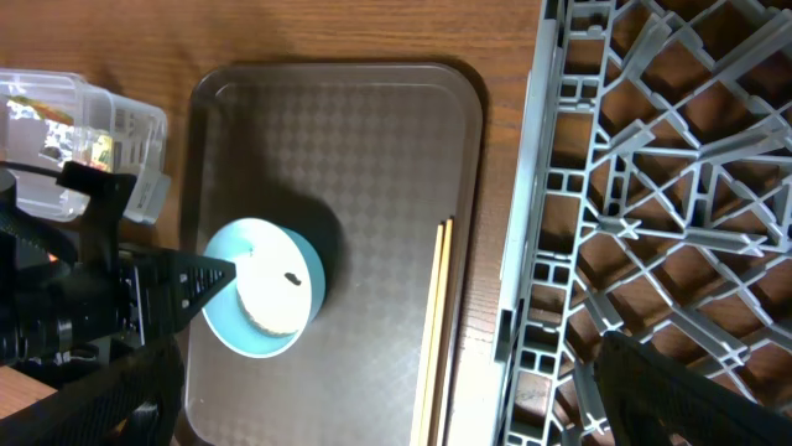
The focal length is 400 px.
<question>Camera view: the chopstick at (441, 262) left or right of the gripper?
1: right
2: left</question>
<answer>1: right</answer>
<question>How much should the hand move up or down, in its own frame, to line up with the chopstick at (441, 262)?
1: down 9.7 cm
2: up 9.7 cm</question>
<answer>1: down 9.7 cm</answer>
